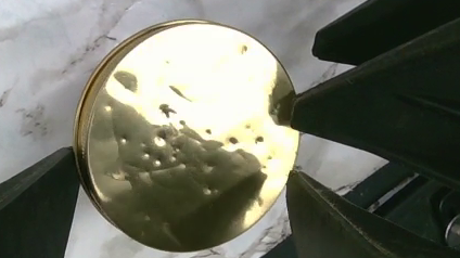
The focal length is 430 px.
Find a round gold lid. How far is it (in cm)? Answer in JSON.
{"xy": [186, 154], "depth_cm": 14.5}
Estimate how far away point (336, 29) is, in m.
0.187
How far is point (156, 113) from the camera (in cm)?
13.9
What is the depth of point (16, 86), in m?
0.194
